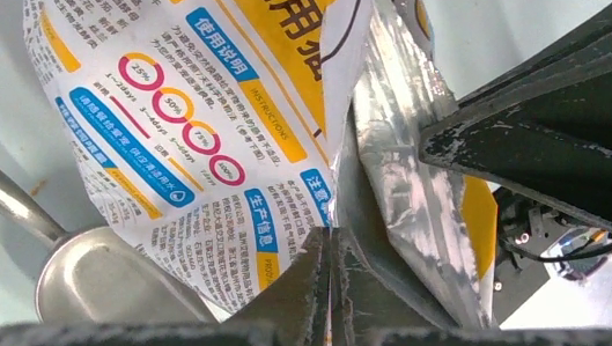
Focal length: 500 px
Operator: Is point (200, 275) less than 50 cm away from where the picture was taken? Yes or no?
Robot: Yes
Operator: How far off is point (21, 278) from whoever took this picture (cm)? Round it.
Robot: 33 cm
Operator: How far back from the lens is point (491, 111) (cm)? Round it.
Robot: 15 cm
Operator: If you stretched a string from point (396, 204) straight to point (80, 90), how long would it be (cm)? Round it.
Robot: 14 cm
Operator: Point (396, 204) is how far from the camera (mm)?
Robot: 152 mm
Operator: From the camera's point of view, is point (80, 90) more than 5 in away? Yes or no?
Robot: Yes
